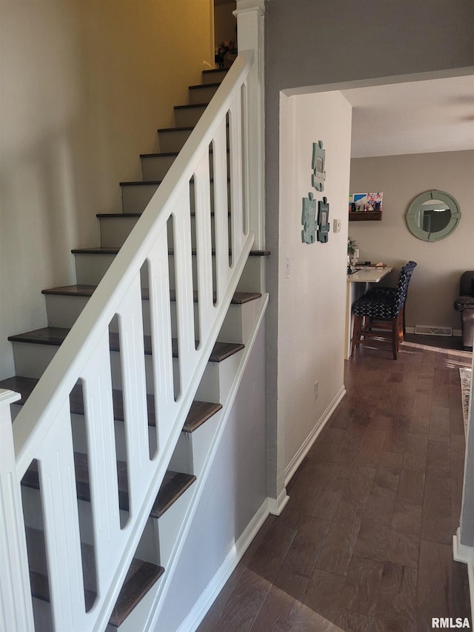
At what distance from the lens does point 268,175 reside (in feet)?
7.16

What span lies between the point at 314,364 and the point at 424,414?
3.76ft

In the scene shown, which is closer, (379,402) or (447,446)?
(447,446)

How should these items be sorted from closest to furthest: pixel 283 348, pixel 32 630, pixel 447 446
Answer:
1. pixel 32 630
2. pixel 283 348
3. pixel 447 446

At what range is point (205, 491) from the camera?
5.91 ft

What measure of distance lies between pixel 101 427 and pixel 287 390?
1.63 metres

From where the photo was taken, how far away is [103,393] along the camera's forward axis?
1197 millimetres

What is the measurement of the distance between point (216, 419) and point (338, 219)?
2.31 m

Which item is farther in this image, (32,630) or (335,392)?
(335,392)

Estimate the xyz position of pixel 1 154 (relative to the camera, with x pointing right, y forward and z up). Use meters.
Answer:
(-0.92, 1.86, 0.63)

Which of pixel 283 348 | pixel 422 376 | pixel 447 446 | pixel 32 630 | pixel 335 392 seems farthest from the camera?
pixel 422 376

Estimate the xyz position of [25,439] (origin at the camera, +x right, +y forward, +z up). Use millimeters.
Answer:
(-432, 971, -253)

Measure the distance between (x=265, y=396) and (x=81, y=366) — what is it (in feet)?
4.52

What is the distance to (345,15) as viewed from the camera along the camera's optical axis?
1.94 meters

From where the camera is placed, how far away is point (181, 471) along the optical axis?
1701 millimetres

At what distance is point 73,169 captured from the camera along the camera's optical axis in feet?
7.45

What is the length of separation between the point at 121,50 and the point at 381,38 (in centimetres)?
142

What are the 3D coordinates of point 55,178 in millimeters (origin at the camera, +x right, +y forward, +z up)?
(-823, 2154, 621)

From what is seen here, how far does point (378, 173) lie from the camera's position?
259 inches

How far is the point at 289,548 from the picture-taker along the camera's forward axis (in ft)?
7.23

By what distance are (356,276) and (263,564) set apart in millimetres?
3762

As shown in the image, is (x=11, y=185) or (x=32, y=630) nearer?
(x=32, y=630)

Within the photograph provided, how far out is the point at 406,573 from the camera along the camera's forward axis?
204 centimetres
